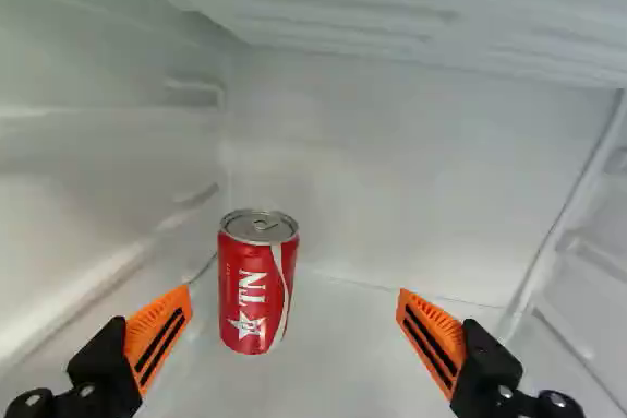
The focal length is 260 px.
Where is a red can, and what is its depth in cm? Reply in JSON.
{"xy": [257, 282], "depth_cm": 17.1}
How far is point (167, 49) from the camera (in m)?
0.17
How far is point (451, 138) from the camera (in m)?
0.25
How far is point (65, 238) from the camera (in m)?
0.13
